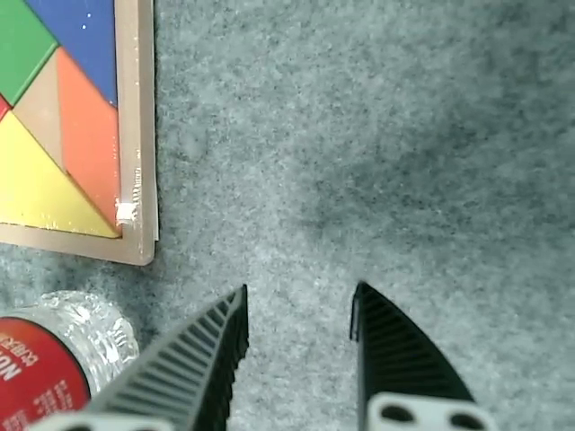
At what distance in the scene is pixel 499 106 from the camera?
4.94 inches

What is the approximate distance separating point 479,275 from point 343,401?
71mm

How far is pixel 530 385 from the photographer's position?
140mm

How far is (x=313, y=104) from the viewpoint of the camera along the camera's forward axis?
5.53 inches

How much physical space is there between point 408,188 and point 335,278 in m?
0.042

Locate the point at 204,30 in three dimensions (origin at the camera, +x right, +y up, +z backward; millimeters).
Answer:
(-26, 64, -145)

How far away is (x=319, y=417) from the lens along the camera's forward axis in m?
0.164

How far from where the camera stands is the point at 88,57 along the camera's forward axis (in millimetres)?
147

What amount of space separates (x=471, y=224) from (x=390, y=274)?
0.031 meters

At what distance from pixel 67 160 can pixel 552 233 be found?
0.564 ft

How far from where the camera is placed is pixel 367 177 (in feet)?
0.460

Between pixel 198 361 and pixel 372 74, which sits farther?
pixel 372 74

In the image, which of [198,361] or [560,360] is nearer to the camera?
[198,361]

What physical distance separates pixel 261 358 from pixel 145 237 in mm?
67

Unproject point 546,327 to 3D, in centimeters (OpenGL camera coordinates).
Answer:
(8.9, -3.8, -13.5)

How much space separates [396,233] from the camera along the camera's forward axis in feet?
0.464

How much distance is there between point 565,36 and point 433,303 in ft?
0.299

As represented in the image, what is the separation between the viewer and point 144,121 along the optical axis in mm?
150

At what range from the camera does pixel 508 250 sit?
0.133 m

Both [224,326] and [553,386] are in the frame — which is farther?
[553,386]

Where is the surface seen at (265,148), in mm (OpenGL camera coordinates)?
(-5, 23, -147)
